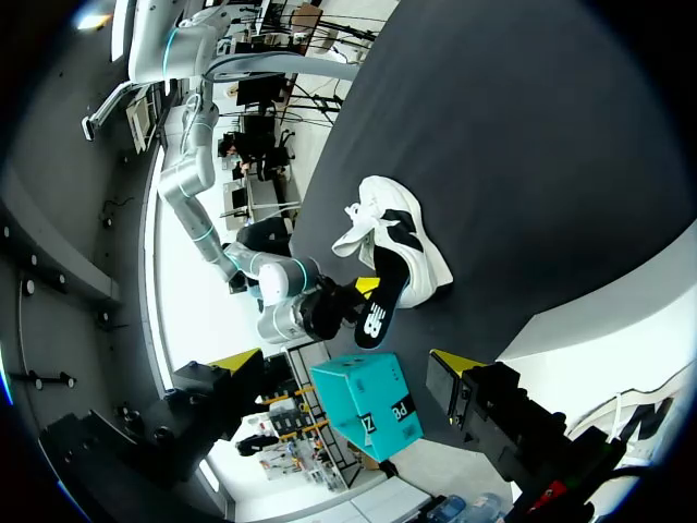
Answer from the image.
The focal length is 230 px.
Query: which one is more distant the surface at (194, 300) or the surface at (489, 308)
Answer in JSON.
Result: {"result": "surface at (194, 300)"}
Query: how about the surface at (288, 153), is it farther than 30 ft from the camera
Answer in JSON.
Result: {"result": false}
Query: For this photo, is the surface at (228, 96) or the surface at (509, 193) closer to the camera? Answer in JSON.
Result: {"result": "surface at (509, 193)"}
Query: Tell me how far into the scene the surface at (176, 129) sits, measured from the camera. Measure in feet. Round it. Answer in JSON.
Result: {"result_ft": 11}
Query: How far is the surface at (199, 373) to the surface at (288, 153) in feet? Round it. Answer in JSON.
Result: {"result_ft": 13}
